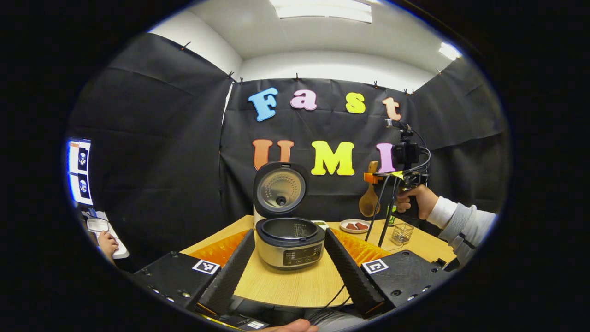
Question: From the camera's point of view, which is nearer: the rice cooker at (x=288, y=240) or the spot at pixel (x=221, y=168)?
Answer: the rice cooker at (x=288, y=240)

Question: From the camera's point of view, which is nearer: the small plate at (x=354, y=226) or the spot at pixel (x=334, y=71)?
Answer: the small plate at (x=354, y=226)

Question: From the camera's point of view, which is nearer: the spot at pixel (x=276, y=143) or the spot at pixel (x=199, y=160)?
Answer: the spot at pixel (x=199, y=160)

Question: From the camera's point of view, which is nearer: the spot at pixel (x=207, y=219) or the spot at pixel (x=343, y=121)?
Answer: the spot at pixel (x=207, y=219)

Question: Could you check if the spot at pixel (x=320, y=203) is closer to the camera than 0.52m? Reply YES or NO.
Answer: NO

Question: What is the distance between the spot at pixel (x=334, y=71) and the rice cooker at (x=288, y=240), measured point to point?
Answer: 1.665m

